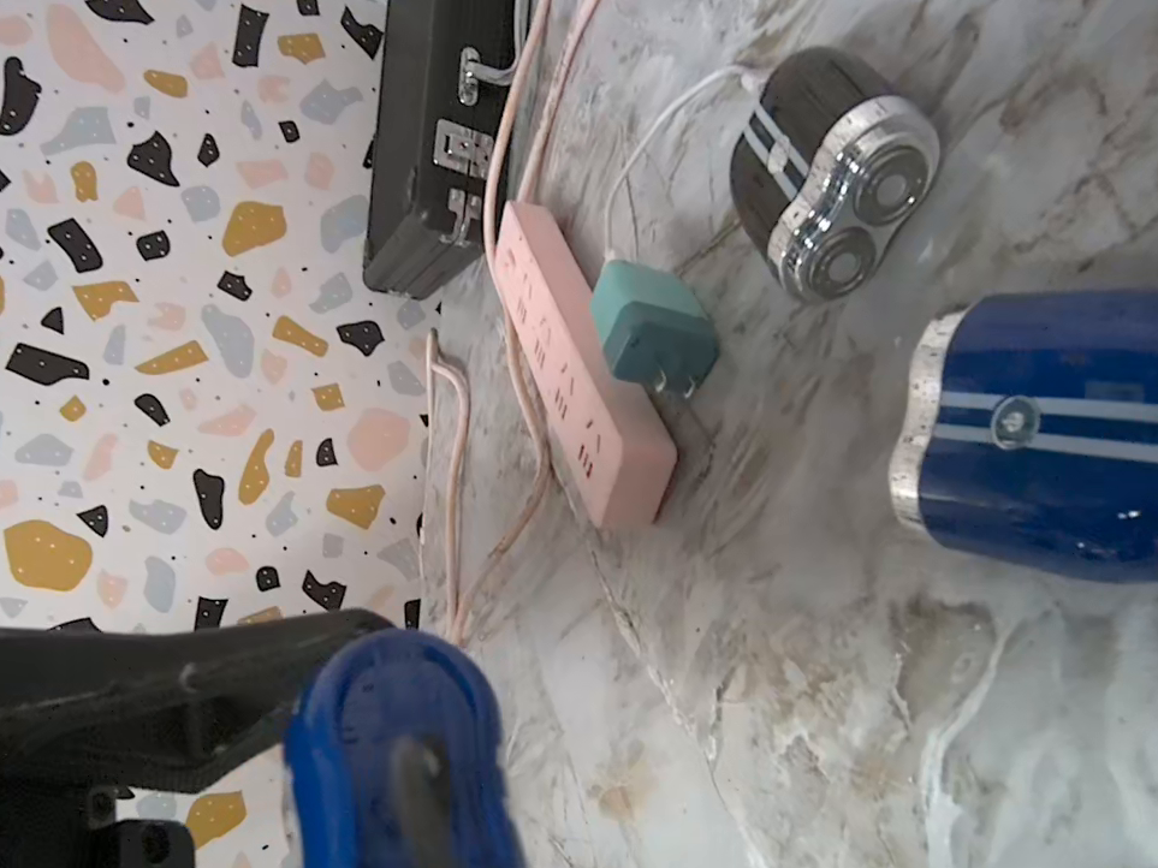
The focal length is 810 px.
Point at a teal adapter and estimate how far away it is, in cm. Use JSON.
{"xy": [657, 334], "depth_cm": 31.1}
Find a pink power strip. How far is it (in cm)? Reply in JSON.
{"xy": [609, 429], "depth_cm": 34.0}
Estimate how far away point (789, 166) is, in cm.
24.2
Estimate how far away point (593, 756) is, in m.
0.398
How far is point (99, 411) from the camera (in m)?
0.696
